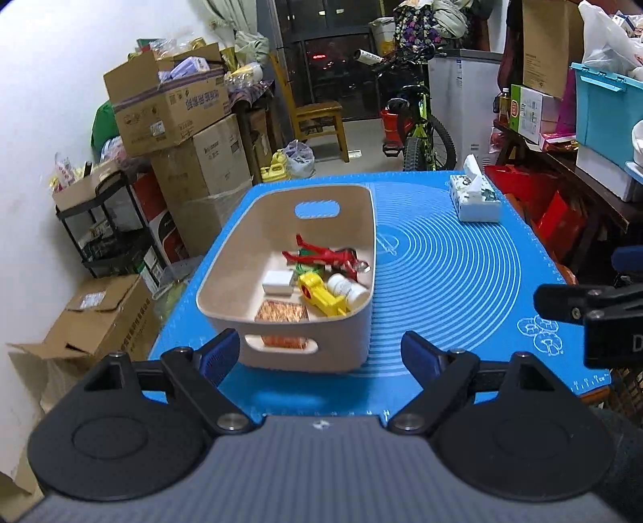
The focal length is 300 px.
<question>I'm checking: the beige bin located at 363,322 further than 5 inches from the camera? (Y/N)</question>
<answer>Y</answer>
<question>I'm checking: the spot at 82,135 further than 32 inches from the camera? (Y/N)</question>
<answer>Y</answer>
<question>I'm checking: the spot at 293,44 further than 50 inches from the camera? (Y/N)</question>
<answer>Y</answer>
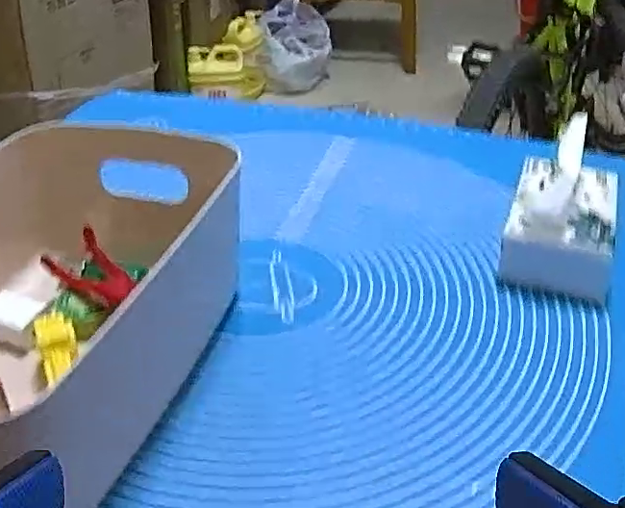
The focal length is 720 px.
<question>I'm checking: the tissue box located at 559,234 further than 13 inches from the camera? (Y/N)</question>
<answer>Y</answer>
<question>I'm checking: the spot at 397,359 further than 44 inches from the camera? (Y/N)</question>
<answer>N</answer>
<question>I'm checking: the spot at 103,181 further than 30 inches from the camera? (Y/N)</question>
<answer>N</answer>
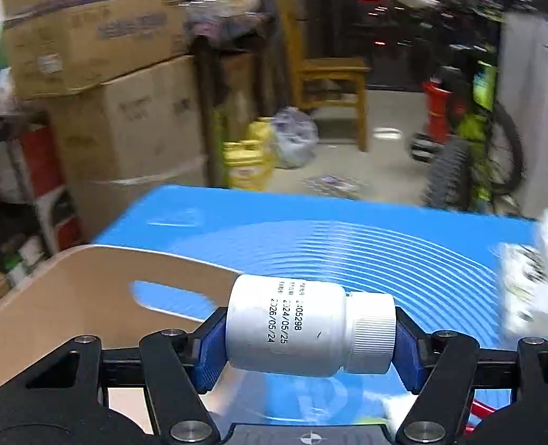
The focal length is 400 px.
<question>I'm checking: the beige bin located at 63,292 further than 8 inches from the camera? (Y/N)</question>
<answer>Y</answer>
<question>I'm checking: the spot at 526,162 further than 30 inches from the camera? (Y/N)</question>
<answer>Y</answer>
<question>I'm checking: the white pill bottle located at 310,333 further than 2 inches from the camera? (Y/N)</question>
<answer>Y</answer>
